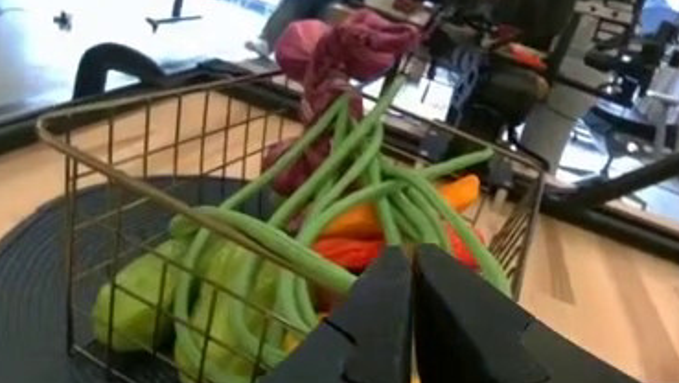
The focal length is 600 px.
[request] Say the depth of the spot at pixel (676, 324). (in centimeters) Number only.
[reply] 56.3
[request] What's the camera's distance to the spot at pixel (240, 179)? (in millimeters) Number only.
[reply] 565
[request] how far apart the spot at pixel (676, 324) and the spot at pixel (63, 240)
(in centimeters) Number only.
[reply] 54.0
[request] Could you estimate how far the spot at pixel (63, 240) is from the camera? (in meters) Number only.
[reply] 0.401
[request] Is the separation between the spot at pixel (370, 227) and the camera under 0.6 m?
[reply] Yep
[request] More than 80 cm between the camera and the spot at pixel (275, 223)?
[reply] Nope
